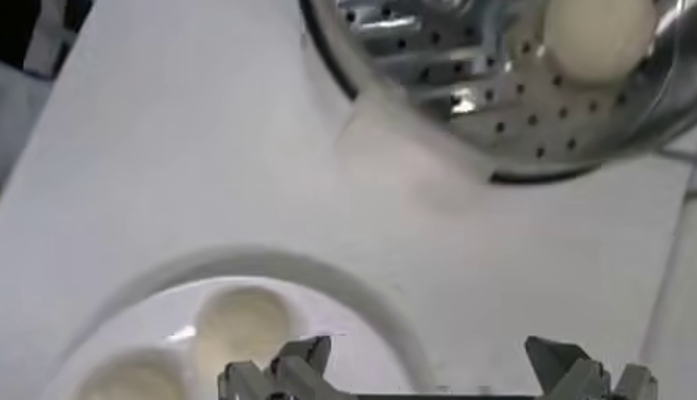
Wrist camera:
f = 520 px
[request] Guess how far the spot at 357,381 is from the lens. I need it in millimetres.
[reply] ~443 mm.
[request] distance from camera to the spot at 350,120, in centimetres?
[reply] ~48.3 cm.
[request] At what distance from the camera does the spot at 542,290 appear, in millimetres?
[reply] ~477 mm.
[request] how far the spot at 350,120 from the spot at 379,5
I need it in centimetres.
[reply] ~14.8 cm.
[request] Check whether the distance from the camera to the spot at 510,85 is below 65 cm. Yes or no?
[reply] Yes.
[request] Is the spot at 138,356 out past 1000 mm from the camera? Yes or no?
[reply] No.
